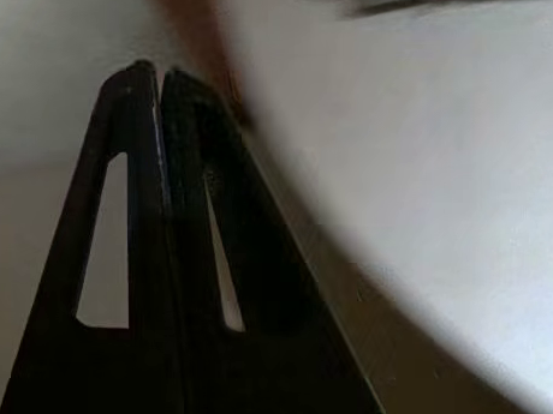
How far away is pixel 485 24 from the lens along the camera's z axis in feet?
1.249

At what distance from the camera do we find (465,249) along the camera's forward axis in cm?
35.0

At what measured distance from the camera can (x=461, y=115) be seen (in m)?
0.368

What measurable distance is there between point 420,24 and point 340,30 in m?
0.035

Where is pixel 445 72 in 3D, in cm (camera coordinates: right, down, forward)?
(7.3, -6.1, 37.6)

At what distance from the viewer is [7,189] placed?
131.6 centimetres

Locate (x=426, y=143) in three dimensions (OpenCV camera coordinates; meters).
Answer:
(0.062, -0.028, 0.367)

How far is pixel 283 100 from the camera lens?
38.4cm

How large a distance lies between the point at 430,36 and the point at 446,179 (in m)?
0.070

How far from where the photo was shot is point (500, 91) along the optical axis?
0.369 meters

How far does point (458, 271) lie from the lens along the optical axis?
1.138ft

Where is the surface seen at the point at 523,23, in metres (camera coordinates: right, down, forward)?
(0.106, -0.083, 0.378)

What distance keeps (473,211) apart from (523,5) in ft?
0.330

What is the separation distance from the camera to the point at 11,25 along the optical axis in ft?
4.699

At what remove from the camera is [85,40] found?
4.564 ft
